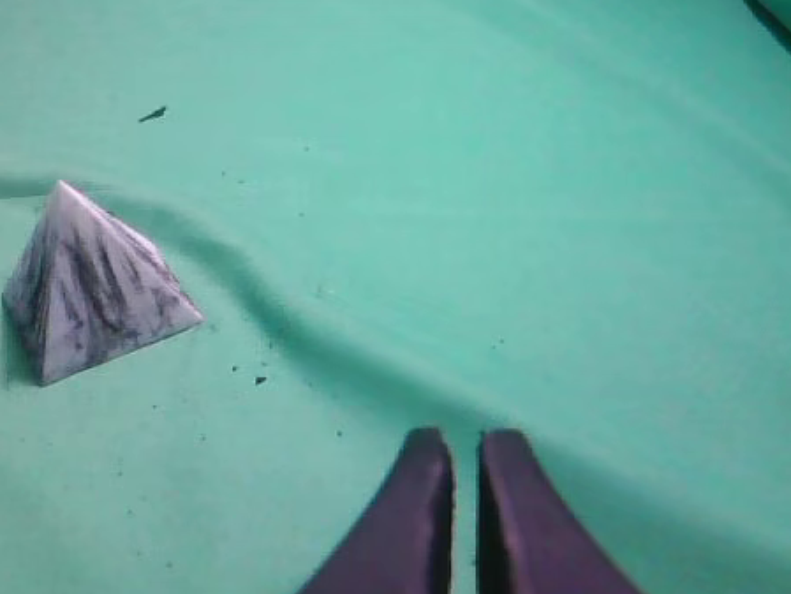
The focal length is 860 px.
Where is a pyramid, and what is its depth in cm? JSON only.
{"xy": [88, 291], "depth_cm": 31.8}
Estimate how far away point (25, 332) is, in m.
0.33
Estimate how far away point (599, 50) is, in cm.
52.5
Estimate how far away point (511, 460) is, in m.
0.10
